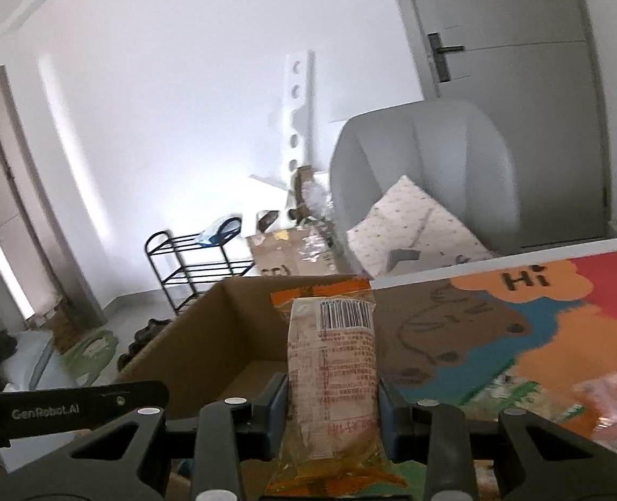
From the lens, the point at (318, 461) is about 10.8 centimeters away.
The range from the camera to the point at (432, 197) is 100.4 centimeters.
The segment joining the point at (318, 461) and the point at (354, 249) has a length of 87.7 centimeters.
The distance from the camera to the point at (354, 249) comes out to 97.6 centimeters.
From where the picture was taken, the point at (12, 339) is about 134.9 centimeters away.
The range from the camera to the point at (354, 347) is 13.1 centimeters.
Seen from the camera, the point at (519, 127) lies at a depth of 160.8 centimeters.
